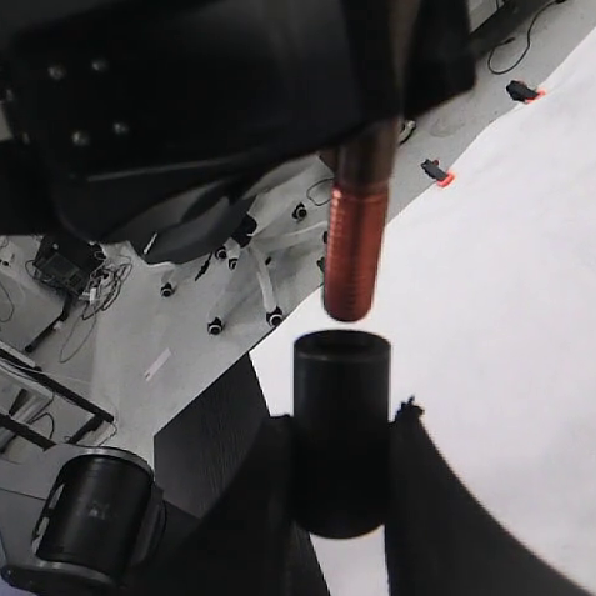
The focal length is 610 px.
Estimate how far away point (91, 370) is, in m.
3.15
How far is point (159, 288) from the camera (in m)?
3.26
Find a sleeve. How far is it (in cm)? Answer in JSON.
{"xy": [340, 389], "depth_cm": 10.5}
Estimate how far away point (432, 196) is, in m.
0.69
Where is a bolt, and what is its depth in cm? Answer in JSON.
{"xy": [352, 239], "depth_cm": 11.3}
